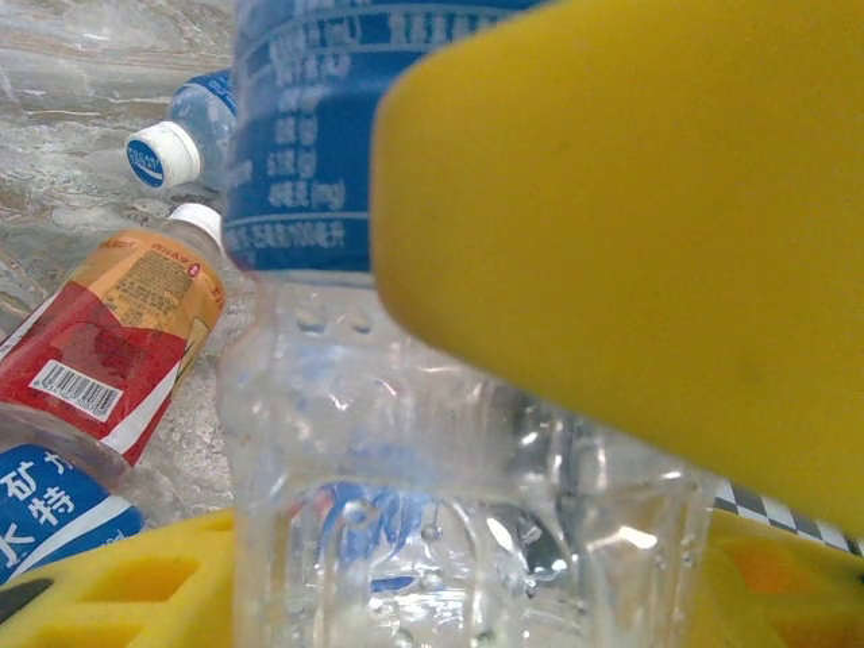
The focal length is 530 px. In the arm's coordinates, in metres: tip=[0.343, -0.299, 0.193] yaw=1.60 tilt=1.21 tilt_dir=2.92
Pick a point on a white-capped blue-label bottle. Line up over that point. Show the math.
White-capped blue-label bottle: pixel (181, 149)
Where the gripper would land: below the image
Error right in the image ≈ -0.082 m
Error up in the image ≈ 0.205 m
Image right, in the arm's axes = (cos(yaw), sin(yaw)) = (cos(1.60), sin(1.60)) = (-0.029, 1.000)
Image up, in the arm's axes = (-sin(yaw), cos(yaw)) = (-1.000, -0.029)
Move = error right * image right + error up * image up = -0.082 * (-0.029, 1.000) + 0.205 * (-1.000, -0.029) = (-0.203, -0.088) m
Target = tip + move = (0.343, -0.299) + (-0.203, -0.088) = (0.140, -0.387) m
Length of the move = sqrt((-0.203)^2 + (-0.088)^2) = 0.221 m
Lined up before moving (within 0.02 m)? 0.221 >= 0.02, so no
